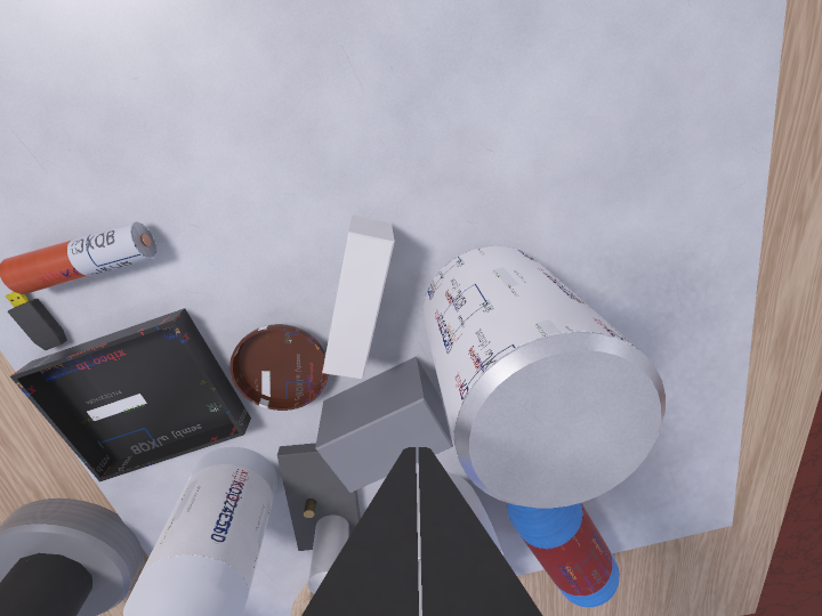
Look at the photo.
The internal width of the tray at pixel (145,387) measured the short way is 7.3cm.
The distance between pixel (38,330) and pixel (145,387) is 5.8cm.
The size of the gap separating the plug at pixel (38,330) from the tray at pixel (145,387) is 0.4cm.
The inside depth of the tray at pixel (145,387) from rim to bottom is 1.3cm.
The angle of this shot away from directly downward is 24°.
